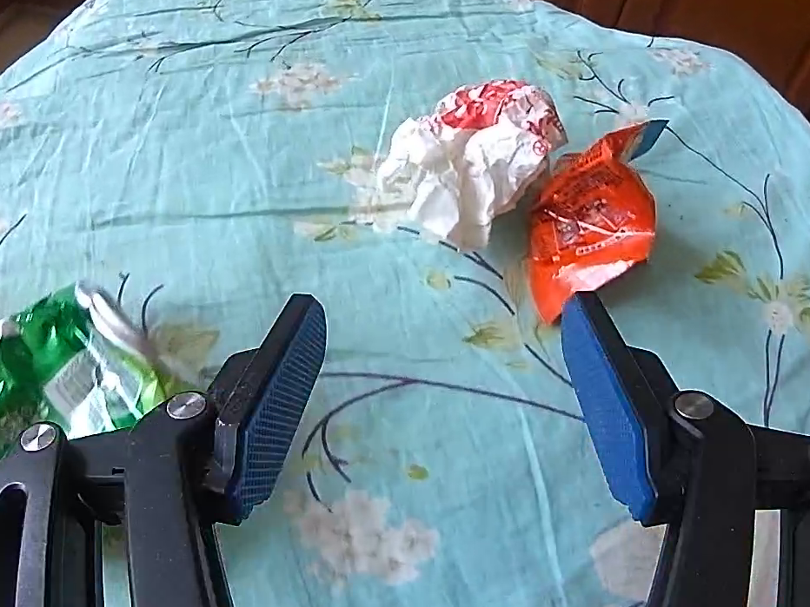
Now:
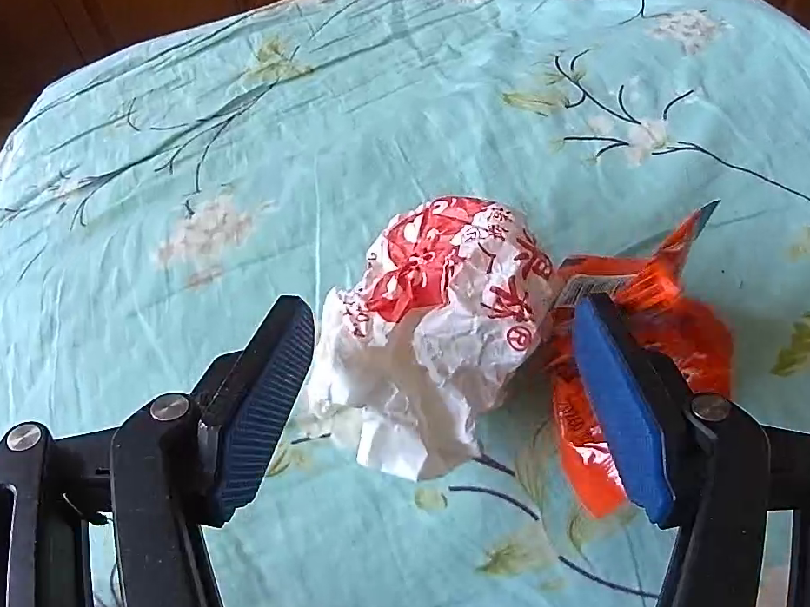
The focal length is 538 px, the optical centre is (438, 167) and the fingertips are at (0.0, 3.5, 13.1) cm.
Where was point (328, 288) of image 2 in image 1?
[398, 125]
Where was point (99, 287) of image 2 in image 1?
[199, 95]
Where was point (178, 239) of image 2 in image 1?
[276, 79]
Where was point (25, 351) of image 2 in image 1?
[114, 126]
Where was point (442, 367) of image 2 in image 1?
[485, 158]
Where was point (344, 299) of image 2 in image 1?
[424, 117]
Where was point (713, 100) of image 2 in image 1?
[687, 106]
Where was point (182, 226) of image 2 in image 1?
[280, 72]
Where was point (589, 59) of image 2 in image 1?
[602, 57]
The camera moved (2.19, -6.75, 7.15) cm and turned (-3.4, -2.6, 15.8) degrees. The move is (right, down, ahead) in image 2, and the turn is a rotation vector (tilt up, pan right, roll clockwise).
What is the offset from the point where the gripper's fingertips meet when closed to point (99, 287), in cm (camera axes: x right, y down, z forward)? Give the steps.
Same point in image 1: (199, 95)
Lens distortion: too large to triangulate
Depth ~ 18.5 cm
Right of the camera ~ -13.9 cm
Down from the camera ~ 5.0 cm
Offset = (right, down, depth) - fingertips = (-13.9, 5.0, 18.5) - (0.0, 3.5, 13.1) = (-13.9, 1.5, 5.4) cm
Between the fingers? no
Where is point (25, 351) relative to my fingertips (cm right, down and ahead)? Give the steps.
Same point in image 1: (114, 126)
Lens distortion: too large to triangulate
Depth ~ 16.5 cm
Right of the camera ~ -17.2 cm
Down from the camera ~ 7.7 cm
Offset = (right, down, depth) - fingertips = (-17.2, 7.7, 16.5) - (0.0, 3.5, 13.1) = (-17.2, 4.2, 3.4) cm
Between the fingers? no
